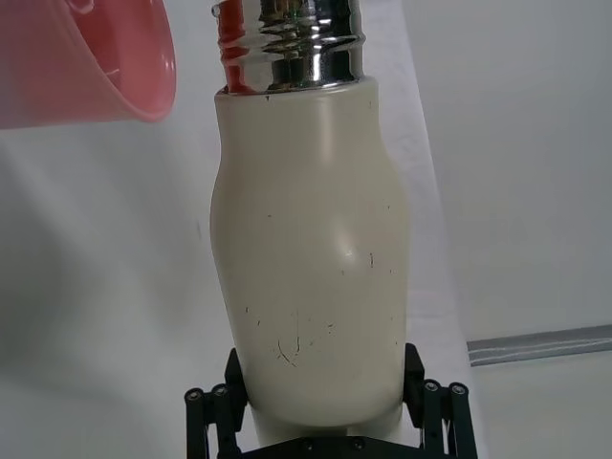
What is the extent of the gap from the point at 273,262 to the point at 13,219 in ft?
0.399

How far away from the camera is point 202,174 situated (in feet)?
1.349

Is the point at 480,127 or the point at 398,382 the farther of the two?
the point at 480,127

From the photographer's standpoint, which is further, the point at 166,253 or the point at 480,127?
the point at 480,127

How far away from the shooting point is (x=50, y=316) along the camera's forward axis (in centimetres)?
17.1

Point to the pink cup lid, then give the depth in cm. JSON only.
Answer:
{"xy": [87, 62], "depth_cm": 8.7}

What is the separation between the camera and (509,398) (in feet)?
2.394

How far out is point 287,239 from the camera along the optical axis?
0.380 ft

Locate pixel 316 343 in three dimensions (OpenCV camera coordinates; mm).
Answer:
(3, 38, 132)

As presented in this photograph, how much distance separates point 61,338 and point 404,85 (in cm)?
58.8

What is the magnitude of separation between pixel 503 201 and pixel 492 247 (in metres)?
0.093

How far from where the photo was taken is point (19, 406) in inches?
5.84

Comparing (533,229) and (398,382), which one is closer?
(398,382)

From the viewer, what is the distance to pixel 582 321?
2.391 feet

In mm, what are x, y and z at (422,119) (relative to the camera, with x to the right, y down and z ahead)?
(182, -188, 605)

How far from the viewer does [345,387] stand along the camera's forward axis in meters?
0.140

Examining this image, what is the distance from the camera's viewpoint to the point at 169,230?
1.019 ft

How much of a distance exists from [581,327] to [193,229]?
0.763m
